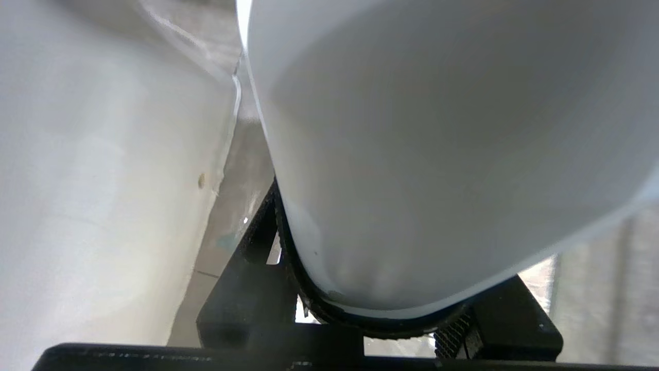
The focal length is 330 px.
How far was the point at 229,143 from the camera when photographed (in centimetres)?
40.5

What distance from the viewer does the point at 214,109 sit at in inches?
14.64

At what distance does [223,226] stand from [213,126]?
116 millimetres

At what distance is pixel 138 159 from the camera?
292mm

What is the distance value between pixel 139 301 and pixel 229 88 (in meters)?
0.25

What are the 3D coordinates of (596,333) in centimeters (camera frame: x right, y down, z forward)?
(27.1, 15.0, 33.3)

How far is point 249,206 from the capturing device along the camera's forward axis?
0.39 metres

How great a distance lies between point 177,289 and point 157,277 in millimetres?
35

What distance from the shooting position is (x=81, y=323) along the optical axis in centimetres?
26.6

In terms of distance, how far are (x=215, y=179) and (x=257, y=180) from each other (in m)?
0.05

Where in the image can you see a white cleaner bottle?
[437, 154]

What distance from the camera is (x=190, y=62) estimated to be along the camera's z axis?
32.9 cm

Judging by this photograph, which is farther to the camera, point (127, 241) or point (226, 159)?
point (226, 159)

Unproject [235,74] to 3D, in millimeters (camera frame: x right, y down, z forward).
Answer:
(-123, -144, 422)

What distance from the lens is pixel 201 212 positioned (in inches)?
14.64

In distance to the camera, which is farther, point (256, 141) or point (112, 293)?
point (256, 141)

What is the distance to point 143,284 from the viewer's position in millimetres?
316
